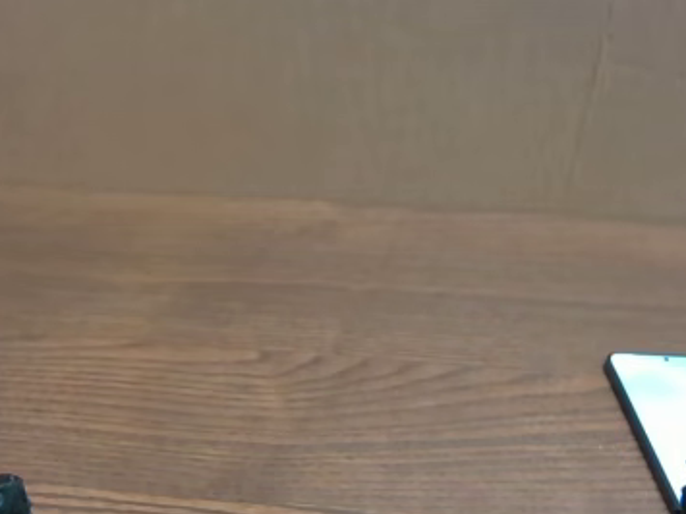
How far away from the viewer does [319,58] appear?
56.3 cm

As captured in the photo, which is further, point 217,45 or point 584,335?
point 217,45

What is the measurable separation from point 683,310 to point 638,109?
0.20 meters

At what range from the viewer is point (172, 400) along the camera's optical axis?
0.36 meters

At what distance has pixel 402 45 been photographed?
55.1 centimetres

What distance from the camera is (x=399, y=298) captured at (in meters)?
0.46

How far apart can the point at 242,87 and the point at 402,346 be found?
0.30m

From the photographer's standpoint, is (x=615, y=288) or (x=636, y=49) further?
(x=636, y=49)

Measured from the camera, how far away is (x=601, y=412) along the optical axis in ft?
1.16

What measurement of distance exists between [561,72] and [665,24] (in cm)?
8.8

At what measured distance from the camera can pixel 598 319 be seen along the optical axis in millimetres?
437

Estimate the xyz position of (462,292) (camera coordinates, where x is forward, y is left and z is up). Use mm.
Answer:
(466, -88, -27)

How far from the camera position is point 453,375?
381mm

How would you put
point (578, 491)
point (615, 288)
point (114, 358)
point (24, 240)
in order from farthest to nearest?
point (24, 240) > point (615, 288) > point (114, 358) > point (578, 491)

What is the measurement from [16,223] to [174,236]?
0.492 ft

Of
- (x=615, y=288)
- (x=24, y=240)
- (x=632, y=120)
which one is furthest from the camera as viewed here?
(x=632, y=120)

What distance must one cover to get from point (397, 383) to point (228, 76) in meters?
0.34

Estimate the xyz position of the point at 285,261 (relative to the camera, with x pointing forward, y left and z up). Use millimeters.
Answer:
(506, 47, -4)

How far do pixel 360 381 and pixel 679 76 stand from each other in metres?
0.40

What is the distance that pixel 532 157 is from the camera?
588 millimetres

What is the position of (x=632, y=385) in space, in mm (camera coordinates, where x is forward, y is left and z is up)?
(372, -173, -77)

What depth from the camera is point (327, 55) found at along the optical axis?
56.0 cm

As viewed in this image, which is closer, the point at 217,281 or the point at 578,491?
the point at 578,491
